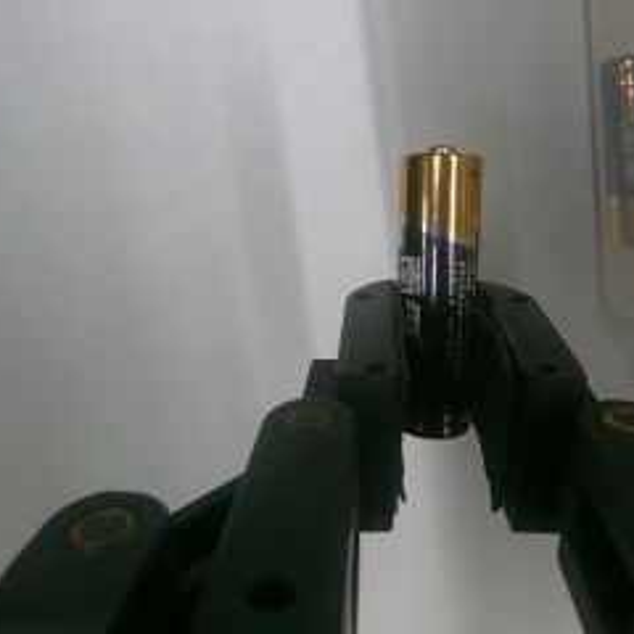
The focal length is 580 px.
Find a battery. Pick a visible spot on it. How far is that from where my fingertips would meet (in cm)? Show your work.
Where the fingertips would meet: at (435, 350), depth ~ 11.2 cm
Battery: at (439, 173), depth ~ 8.9 cm
Ahead = object depth - fingertip depth = 8.9 - 11.2 = -2.3 cm
Right of the fingertips ~ -0.1 cm
Down from the fingertips ~ -2.9 cm
Distance = sqrt(ahead**2 + right**2 + down**2) = sqrt((-2.3)**2 + (-0.1)**2 + (-2.9)**2) = 3.7 cm
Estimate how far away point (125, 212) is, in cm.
17.1
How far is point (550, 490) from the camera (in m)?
0.080
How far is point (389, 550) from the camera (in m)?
0.207
